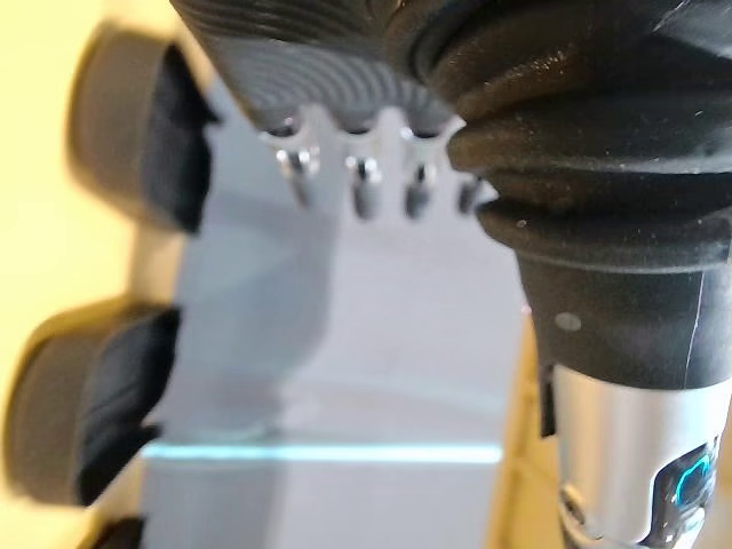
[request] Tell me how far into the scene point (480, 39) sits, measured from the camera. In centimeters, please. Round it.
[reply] ~5 centimeters.
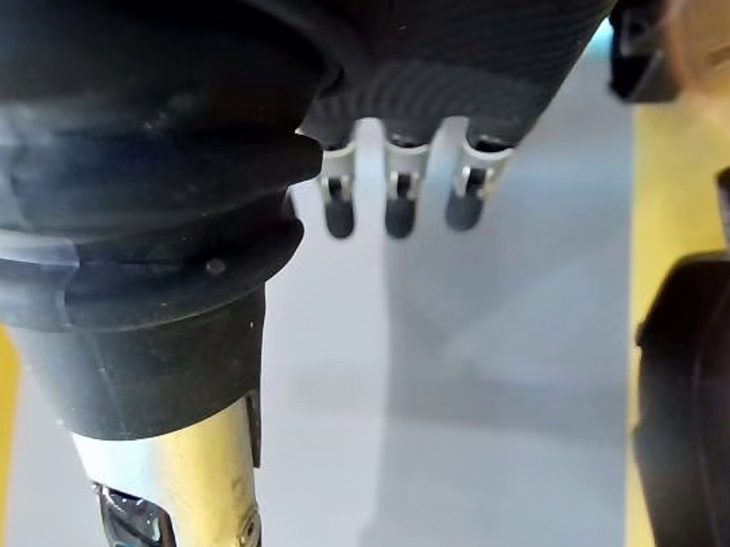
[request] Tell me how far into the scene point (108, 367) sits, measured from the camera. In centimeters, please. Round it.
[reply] ~6 centimeters.
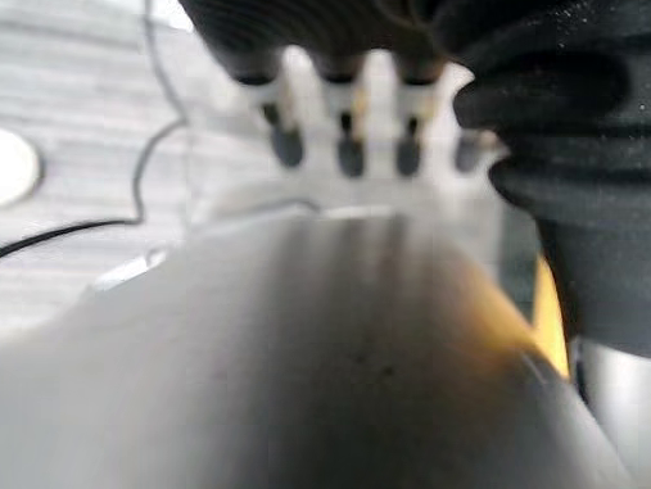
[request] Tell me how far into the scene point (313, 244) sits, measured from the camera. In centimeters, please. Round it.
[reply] ~14 centimeters.
